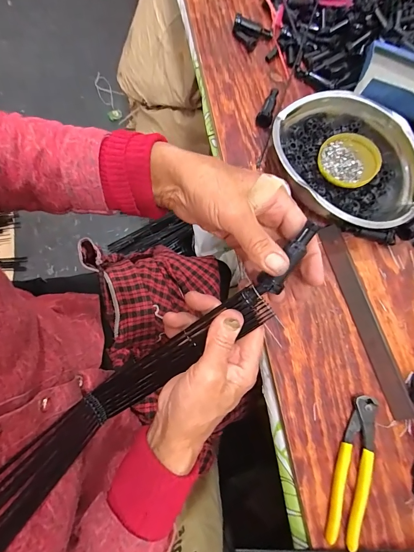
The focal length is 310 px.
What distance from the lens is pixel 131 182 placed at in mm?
267

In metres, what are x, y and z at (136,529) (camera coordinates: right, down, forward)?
(-0.056, 0.200, 0.247)

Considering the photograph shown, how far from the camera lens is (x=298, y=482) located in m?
0.372

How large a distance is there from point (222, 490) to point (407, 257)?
3.340 feet

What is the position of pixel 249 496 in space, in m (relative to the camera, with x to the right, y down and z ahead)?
(0.143, 0.743, 1.054)

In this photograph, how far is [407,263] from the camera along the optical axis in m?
0.467

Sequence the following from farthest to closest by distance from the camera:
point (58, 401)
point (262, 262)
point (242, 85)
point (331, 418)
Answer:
point (242, 85)
point (331, 418)
point (58, 401)
point (262, 262)

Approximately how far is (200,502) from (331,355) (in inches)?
18.67

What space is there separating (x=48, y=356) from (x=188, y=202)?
0.219 metres

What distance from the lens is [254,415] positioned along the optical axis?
1208 millimetres

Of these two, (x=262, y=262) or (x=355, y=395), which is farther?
(x=355, y=395)

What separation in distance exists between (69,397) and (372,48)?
24.08 inches

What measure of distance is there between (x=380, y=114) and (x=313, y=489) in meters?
0.504

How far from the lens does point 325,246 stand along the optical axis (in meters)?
0.448

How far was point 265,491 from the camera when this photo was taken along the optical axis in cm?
105.5

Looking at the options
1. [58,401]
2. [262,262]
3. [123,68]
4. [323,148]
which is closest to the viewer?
[262,262]

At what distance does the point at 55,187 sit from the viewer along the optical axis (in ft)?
0.955

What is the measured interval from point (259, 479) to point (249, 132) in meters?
1.109

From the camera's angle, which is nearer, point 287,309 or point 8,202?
point 8,202

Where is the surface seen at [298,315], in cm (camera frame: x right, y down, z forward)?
(12.4, 5.3, 42.1)

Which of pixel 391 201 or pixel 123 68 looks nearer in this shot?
pixel 391 201

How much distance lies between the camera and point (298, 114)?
0.454 metres

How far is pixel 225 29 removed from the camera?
0.534 meters
